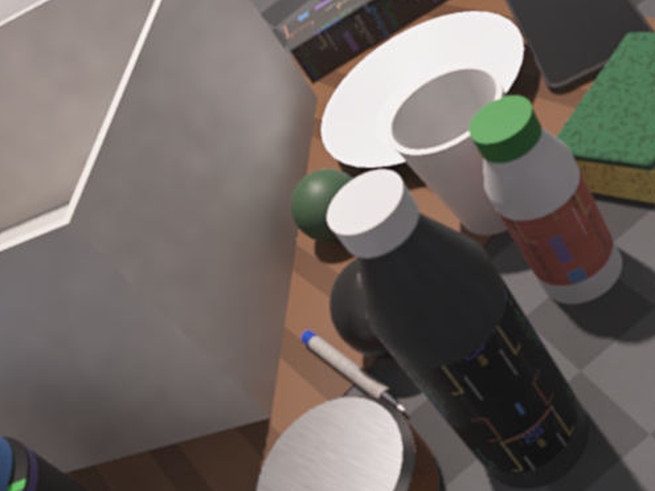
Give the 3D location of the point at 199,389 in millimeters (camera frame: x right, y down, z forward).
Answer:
(-70, 79, 487)

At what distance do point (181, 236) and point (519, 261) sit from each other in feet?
0.603

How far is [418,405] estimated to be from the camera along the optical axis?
1.487ft

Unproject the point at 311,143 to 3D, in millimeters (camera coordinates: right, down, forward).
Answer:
(-12, -77, 668)

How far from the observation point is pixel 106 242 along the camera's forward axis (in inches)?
16.49

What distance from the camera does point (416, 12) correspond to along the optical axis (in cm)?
70.4

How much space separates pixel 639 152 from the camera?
0.439 m

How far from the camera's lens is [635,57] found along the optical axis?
488mm

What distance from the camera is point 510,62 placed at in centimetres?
57.4

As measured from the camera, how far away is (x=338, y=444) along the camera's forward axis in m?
0.418

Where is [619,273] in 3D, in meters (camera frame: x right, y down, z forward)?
(0.147, 0.014, 0.441)

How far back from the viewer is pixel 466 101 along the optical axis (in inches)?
19.70

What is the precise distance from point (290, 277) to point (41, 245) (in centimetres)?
19.5

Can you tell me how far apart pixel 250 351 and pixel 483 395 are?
0.191m

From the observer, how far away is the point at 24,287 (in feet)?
1.427
